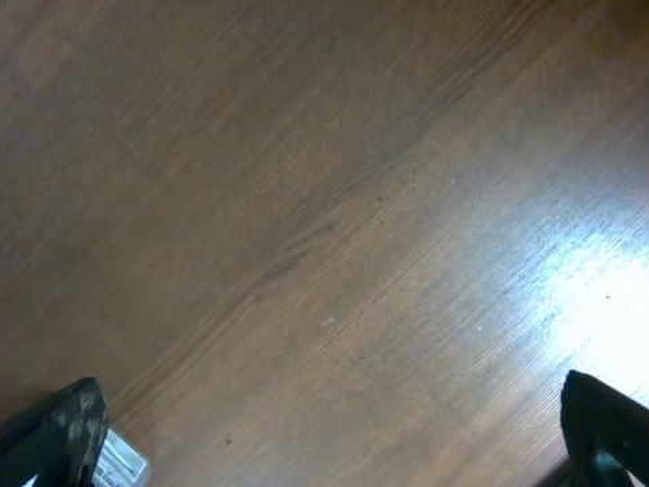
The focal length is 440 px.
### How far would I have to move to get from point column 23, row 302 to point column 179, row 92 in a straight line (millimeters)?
Just about 244 mm.

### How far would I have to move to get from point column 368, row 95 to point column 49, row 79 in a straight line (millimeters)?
Just about 287 mm.

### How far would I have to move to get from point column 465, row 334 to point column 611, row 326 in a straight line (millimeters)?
Just about 132 mm.

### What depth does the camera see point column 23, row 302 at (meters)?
I'd estimate 0.404 m.

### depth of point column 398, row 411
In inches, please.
Approximately 16.1 in.

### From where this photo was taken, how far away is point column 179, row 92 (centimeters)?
Its depth is about 38.6 cm.

